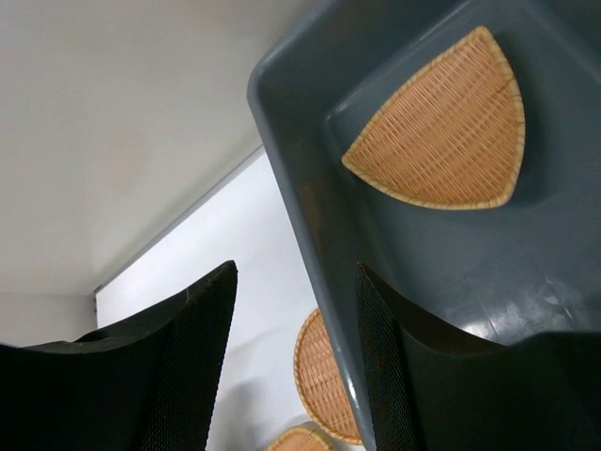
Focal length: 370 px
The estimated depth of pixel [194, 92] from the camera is 20.5 inches.
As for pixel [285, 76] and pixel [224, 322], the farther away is pixel [285, 76].
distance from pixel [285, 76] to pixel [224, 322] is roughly 17.2 inches
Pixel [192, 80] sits 19.8 inches from the camera.
